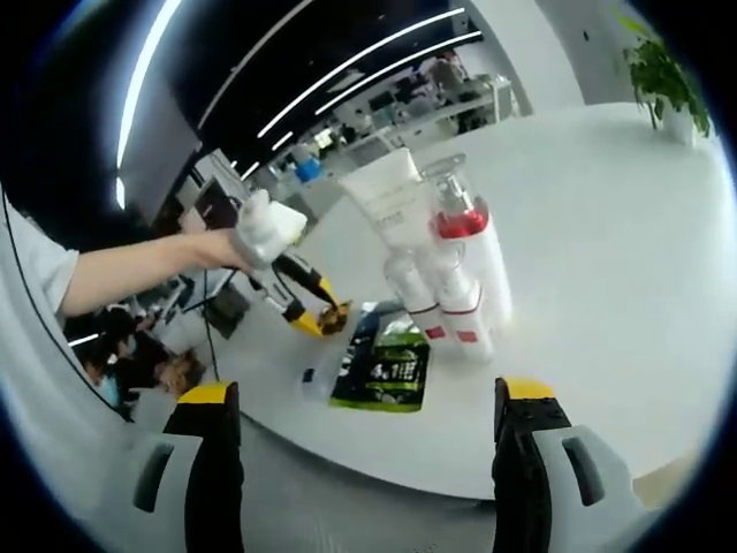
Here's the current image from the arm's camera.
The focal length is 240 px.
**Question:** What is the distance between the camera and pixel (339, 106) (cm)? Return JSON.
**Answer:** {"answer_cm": 377.3}

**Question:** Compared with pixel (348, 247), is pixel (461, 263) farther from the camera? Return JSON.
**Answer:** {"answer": false}

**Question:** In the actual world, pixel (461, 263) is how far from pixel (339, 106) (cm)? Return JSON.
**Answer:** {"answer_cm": 487.8}

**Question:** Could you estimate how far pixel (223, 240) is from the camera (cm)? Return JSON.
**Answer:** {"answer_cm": 27.1}

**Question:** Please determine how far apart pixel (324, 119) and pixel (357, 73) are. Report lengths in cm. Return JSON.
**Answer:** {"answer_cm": 114.1}

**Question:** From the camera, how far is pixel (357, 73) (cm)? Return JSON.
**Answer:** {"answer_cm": 332.3}

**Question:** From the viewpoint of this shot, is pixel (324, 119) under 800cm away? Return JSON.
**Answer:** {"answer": true}

